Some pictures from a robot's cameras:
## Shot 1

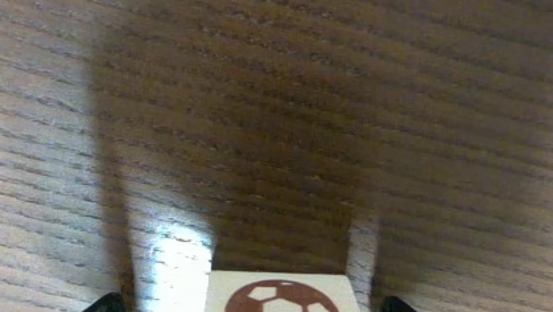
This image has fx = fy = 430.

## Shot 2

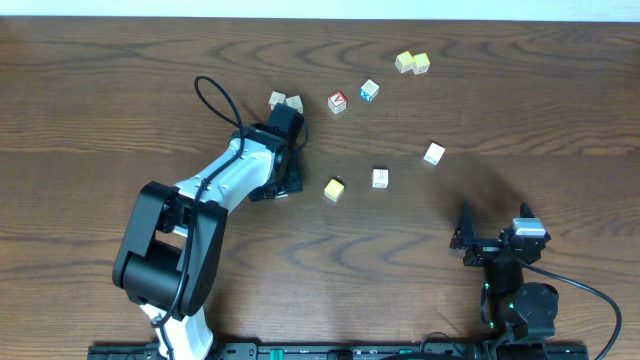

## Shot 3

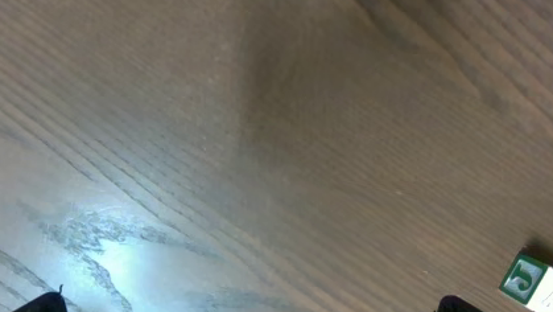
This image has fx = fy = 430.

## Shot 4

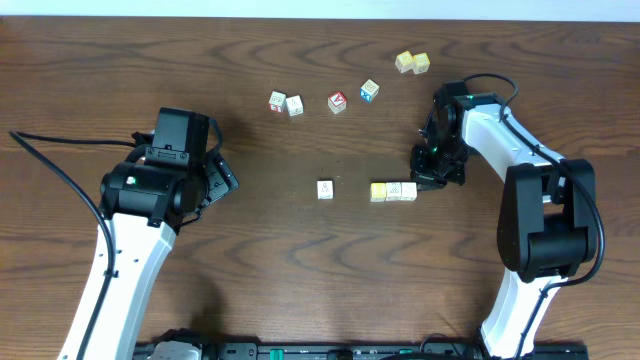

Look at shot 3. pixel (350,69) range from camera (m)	0.284
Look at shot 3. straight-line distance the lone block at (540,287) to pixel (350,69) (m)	0.184
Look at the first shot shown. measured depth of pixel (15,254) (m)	0.089
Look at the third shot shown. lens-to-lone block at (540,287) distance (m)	0.277
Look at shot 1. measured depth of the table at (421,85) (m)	0.083
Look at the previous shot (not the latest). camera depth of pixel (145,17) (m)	0.264
